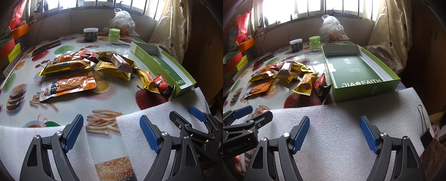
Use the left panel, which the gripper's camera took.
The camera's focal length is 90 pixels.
Compute the norm of the vector from the orange flat pouch at pixel (x=67, y=86) to the dark jar at pixel (x=90, y=34).
Answer: 30.7 cm
Compute the norm of the vector from pixel (x=53, y=87) to the green-lidded jar at pixel (x=114, y=35).
Answer: 32.8 cm
Compute the norm of the vector from the printed tablecloth at pixel (x=69, y=111) to pixel (x=119, y=134).
Answer: 8.5 cm
Compute the norm of the vector from pixel (x=179, y=57) to pixel (x=73, y=29).
Answer: 86.6 cm
Compute the norm of the vector from pixel (x=77, y=77) to pixel (x=92, y=119).
Answer: 9.4 cm
is the orange flat pouch at pixel (x=67, y=86) further away than 8.1 cm from cam
Answer: yep
